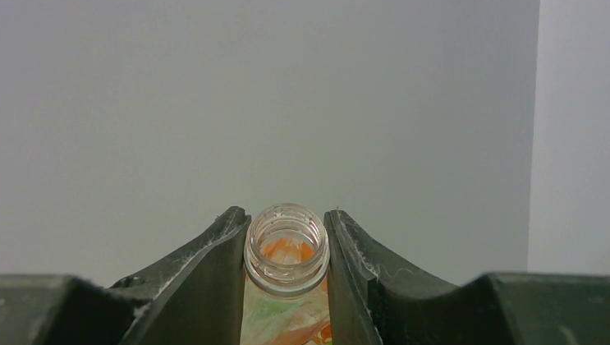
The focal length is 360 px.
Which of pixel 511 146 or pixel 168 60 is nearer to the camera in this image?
pixel 168 60

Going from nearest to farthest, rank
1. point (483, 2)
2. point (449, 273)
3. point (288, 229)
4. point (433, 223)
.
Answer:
1. point (288, 229)
2. point (483, 2)
3. point (433, 223)
4. point (449, 273)

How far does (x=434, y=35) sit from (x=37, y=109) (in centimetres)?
53.3

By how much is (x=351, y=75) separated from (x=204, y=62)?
199 mm

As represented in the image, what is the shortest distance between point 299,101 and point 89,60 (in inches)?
10.60

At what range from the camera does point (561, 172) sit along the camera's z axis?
55.1 cm

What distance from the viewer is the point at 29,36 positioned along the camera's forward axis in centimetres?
40.5

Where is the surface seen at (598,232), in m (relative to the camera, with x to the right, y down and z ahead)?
(0.418, 0.085, 0.516)

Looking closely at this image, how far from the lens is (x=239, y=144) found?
19.68 inches

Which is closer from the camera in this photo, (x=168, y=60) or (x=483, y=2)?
(x=168, y=60)

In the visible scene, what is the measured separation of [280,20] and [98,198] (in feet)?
1.14

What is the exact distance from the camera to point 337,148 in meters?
0.53

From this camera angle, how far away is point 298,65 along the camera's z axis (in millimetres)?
479

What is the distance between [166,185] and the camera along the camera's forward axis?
0.50m

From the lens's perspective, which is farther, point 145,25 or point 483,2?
point 483,2

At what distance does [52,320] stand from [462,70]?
580mm

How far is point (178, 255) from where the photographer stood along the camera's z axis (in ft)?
0.30

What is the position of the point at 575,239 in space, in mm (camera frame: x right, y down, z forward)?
(420, 104, 562)

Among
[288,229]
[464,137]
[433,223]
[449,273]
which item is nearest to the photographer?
[288,229]

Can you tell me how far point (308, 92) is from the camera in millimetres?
494

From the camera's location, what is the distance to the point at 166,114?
46.6 centimetres

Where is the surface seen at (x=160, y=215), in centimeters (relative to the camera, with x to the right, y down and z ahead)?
(-21.2, 6.3, 51.5)

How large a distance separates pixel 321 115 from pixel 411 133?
0.14 metres
